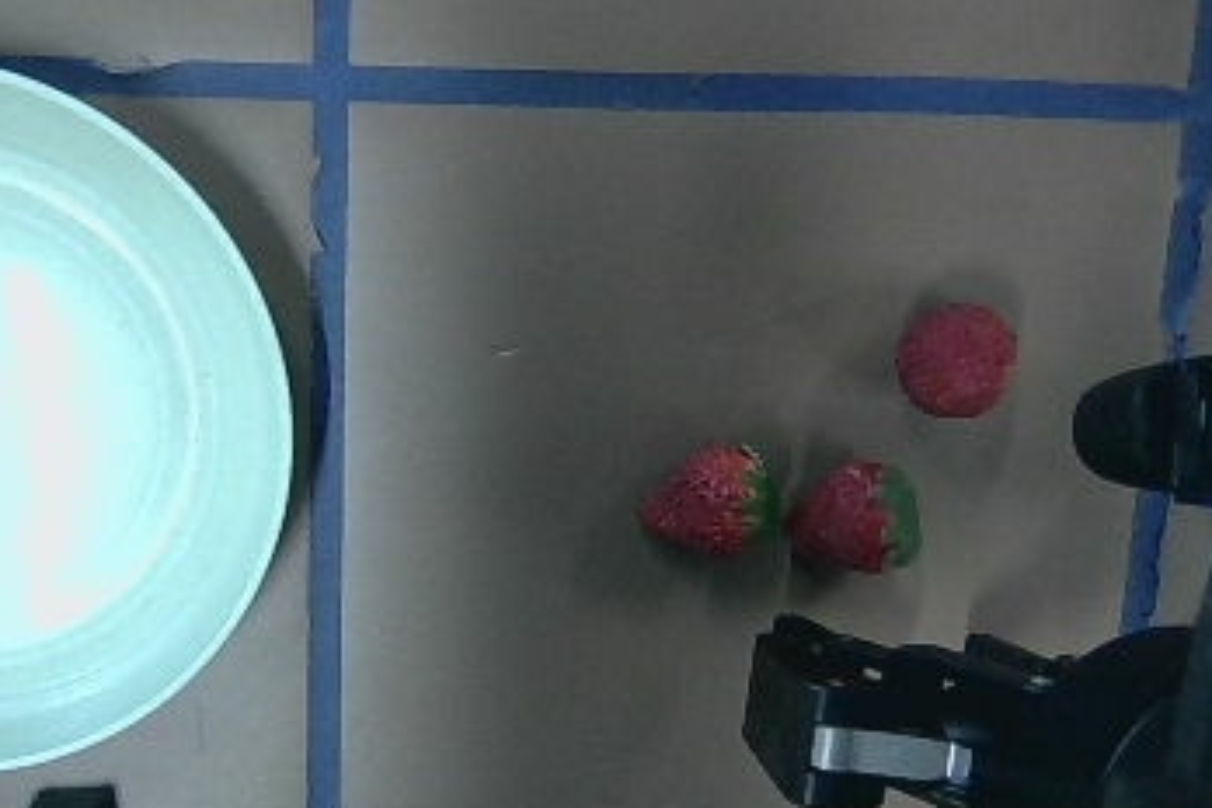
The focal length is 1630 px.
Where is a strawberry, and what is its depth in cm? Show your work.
Position in the image: (715, 503)
Endpoints: (677, 544), (761, 460)
Size in pixels = sqrt((761 - 677)**2 + (544 - 460)**2) = 119 px
Physical size ~ 3.2 cm
Distance from the camera = focal length * physical size / size in pixels = 1630 * 3.2 / 119 = 43.8 cm
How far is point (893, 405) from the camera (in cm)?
45.8
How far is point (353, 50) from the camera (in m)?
0.434
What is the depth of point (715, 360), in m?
0.455
